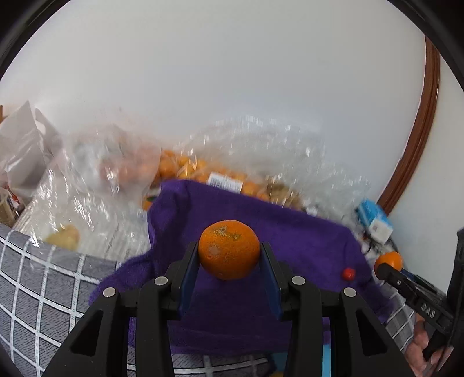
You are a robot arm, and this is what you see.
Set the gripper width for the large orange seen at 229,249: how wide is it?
about 3.8 centimetres

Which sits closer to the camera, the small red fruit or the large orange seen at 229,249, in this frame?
the large orange

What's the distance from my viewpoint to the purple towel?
about 14.5 centimetres

